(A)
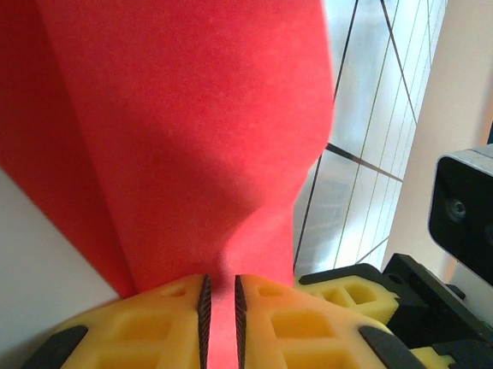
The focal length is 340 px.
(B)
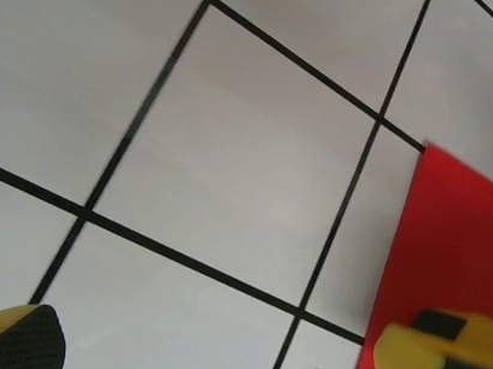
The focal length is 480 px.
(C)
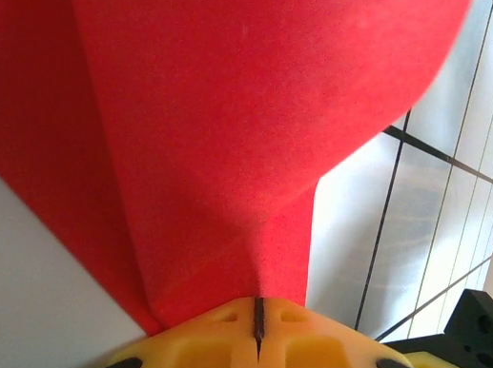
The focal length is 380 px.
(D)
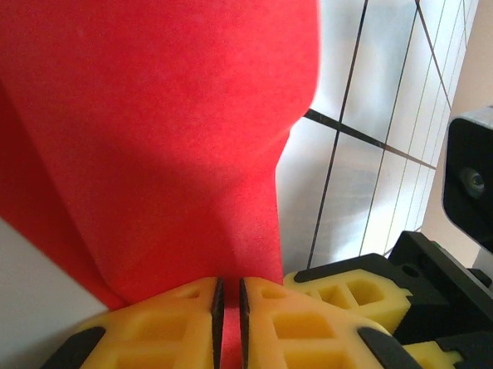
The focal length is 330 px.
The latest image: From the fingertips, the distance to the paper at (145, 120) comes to 6 centimetres.
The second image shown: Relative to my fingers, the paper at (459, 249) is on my right.
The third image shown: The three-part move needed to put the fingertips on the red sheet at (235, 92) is 0 centimetres to the left, 6 centimetres up and 0 centimetres forward.
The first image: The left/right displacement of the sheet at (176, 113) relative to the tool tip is 1 centimetre to the left.
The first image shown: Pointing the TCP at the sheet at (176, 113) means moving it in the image up.
